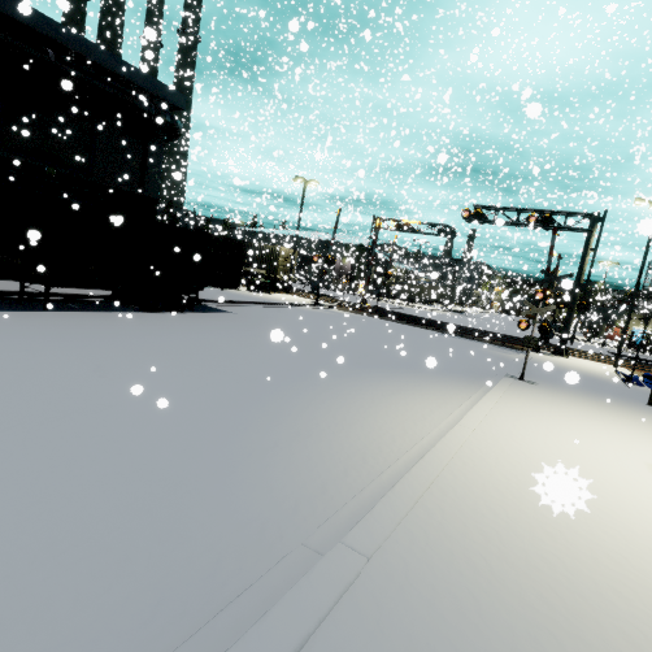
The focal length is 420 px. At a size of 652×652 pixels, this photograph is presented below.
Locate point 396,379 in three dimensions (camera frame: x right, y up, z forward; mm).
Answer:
(2162, -1661, 12552)

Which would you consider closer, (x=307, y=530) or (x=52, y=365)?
(x=307, y=530)

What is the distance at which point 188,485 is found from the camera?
16.4 feet

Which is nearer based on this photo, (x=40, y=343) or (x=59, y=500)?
(x=59, y=500)

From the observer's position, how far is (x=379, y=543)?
4031mm

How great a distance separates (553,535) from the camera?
15.6 feet

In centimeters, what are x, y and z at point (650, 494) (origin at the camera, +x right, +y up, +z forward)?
(516, -269, 649)

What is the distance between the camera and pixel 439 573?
149 inches

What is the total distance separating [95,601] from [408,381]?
1040cm

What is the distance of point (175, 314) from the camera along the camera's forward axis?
57.0 ft

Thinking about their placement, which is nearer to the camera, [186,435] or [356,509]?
[356,509]

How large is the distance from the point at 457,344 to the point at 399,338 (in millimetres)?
4211

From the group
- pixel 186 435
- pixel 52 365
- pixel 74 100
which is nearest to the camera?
pixel 186 435

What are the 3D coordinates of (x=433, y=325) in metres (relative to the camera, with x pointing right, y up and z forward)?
(8.12, -0.02, 31.23)

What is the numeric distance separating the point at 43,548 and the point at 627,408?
603 inches

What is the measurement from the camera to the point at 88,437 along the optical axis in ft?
19.0

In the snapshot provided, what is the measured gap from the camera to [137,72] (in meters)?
20.6

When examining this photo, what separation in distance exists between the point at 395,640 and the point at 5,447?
502cm

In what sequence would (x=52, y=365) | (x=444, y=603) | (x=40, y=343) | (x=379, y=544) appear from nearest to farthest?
(x=444, y=603), (x=379, y=544), (x=52, y=365), (x=40, y=343)

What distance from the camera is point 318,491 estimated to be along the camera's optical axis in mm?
5370

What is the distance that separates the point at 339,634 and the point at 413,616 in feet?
2.15

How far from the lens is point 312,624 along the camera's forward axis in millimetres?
2971

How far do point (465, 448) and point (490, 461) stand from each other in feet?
1.59
